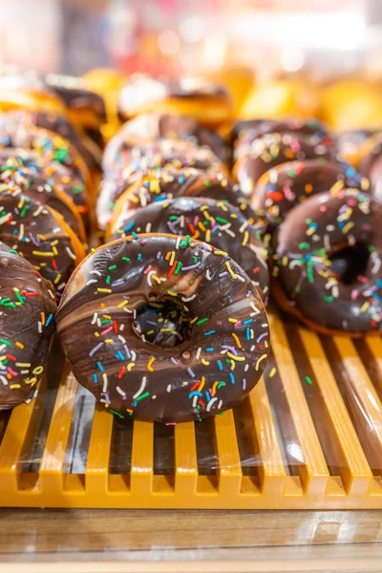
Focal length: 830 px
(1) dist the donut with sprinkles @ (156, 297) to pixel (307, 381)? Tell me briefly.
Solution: Looks like 9.0 centimeters.
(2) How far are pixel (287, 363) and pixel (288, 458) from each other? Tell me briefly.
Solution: It's about 6.3 centimeters.
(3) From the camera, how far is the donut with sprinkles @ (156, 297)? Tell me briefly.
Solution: That's 35.6 centimeters.
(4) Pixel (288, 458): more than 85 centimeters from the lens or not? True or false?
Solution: False.
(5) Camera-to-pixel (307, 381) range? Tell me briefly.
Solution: Roughly 39.4 centimeters.
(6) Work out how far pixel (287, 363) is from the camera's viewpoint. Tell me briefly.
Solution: Somewhere near 40.4 centimeters.
